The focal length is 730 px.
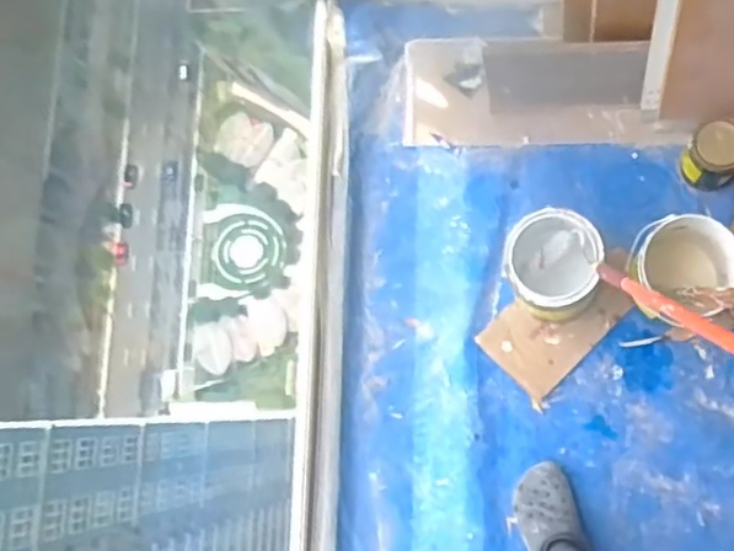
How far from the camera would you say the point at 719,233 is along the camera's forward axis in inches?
45.94

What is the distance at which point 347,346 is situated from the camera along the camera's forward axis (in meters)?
1.451

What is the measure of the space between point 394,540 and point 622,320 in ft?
1.928

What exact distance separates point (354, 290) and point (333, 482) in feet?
1.170

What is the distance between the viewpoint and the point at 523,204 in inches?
56.36

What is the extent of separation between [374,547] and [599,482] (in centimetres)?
42.6

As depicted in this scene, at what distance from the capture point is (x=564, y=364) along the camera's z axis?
1339 millimetres

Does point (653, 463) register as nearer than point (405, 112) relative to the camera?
Yes

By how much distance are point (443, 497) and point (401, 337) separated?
307mm

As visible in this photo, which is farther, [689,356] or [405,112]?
[405,112]

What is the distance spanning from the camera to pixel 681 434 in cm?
126.3

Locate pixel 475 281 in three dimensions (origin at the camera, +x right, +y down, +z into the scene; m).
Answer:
(0.215, 0.012, 1.430)

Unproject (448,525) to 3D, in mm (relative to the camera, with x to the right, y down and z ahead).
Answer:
(153, 460, 1351)

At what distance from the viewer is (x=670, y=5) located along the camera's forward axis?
1.103m

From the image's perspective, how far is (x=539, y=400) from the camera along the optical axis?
4.413ft

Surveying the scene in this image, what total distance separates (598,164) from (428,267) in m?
0.395

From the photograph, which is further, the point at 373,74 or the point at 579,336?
the point at 373,74

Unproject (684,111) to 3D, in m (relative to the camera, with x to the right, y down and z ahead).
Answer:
(0.604, -0.318, 1.302)

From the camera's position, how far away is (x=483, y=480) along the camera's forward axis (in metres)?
1.338

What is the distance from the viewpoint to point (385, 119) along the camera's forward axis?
153.6cm

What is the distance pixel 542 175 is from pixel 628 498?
64.5 cm
